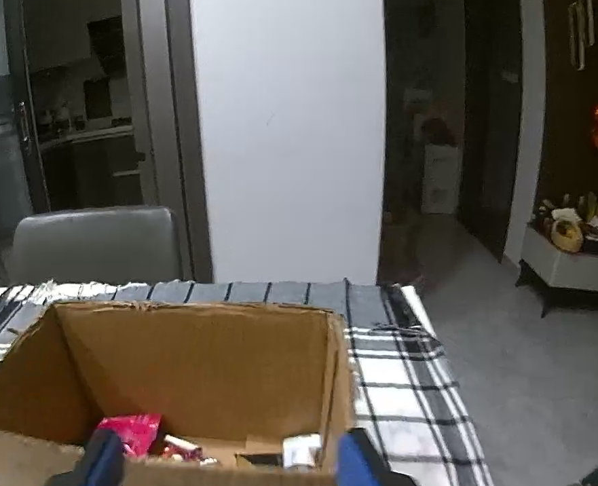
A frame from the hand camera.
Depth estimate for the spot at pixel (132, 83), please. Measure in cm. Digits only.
147.8

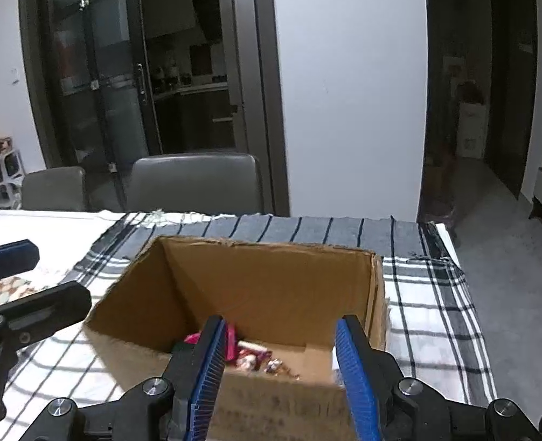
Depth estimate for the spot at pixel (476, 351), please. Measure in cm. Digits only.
33.0

